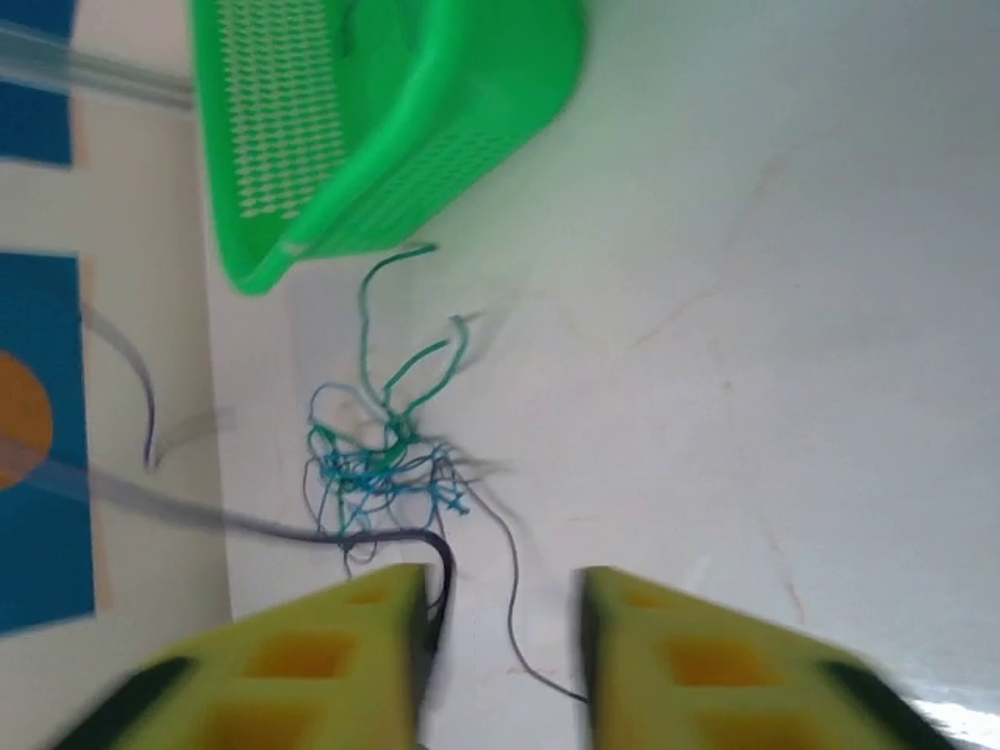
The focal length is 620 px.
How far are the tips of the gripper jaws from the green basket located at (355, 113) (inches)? 15.7
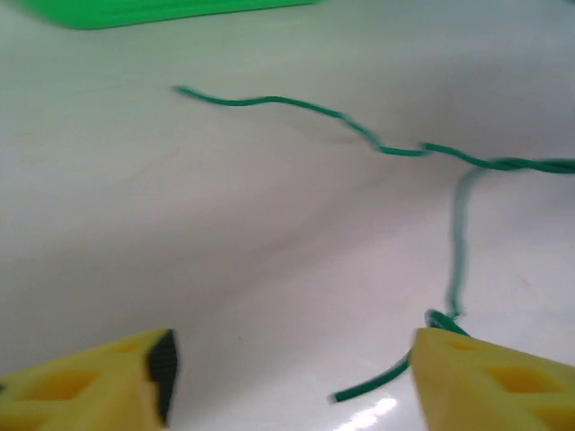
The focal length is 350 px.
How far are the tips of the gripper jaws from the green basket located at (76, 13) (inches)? 6.8
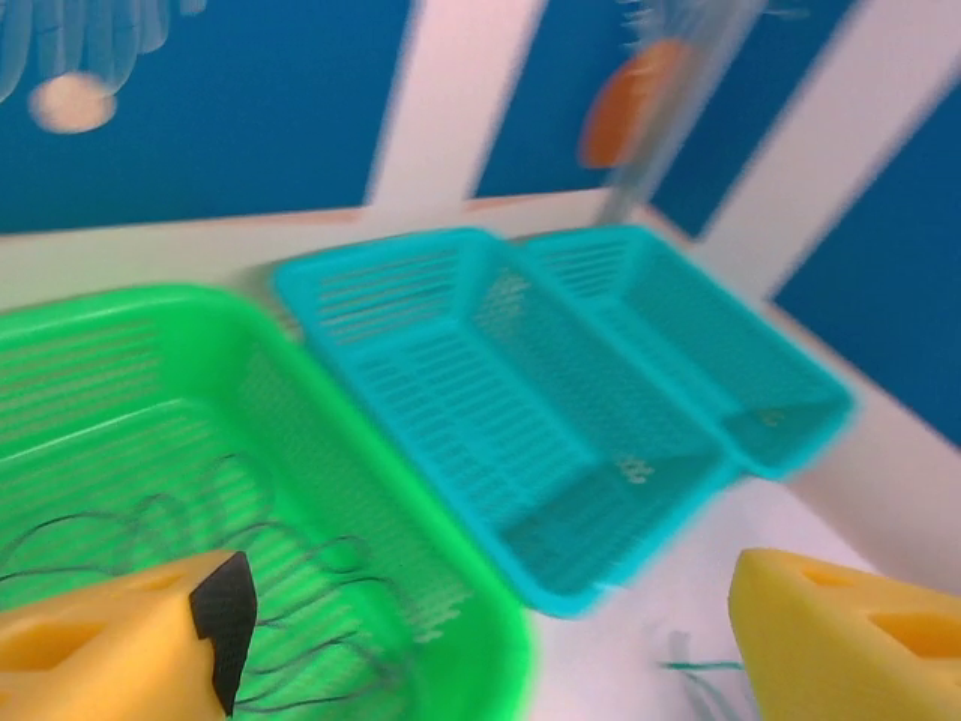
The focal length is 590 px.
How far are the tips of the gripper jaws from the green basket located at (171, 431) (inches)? 16.7
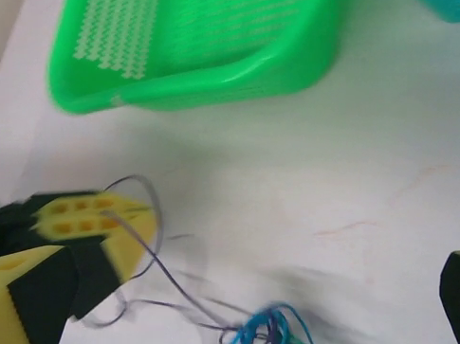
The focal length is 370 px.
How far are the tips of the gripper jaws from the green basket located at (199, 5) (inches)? 13.5
